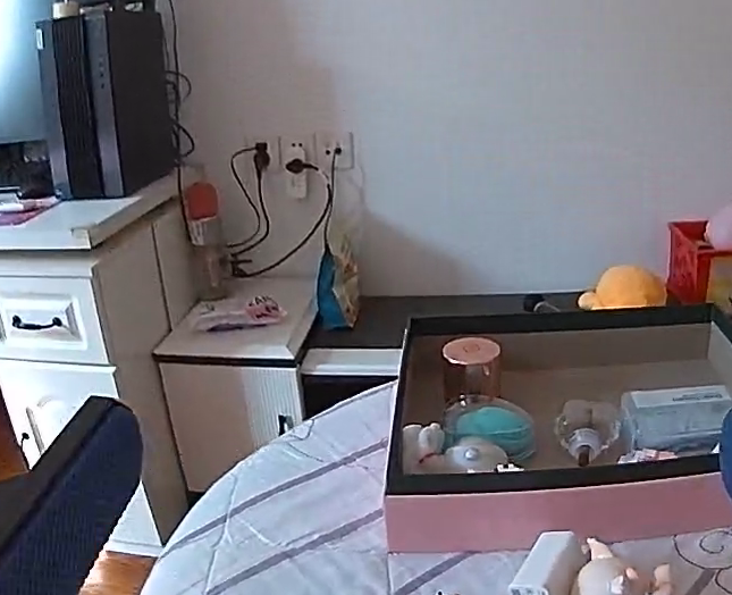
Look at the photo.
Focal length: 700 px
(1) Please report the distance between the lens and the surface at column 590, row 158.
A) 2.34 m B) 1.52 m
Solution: B
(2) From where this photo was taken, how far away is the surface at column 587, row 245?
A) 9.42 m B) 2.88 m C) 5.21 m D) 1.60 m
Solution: D
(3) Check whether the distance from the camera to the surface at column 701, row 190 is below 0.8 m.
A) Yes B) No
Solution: B
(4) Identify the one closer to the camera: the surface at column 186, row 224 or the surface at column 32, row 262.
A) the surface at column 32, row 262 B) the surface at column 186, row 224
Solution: A
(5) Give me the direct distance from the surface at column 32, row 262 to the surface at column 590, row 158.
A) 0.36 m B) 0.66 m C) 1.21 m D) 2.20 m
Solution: C
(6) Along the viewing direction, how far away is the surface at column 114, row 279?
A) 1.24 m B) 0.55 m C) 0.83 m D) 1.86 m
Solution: A
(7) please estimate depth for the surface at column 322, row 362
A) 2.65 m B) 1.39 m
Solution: B
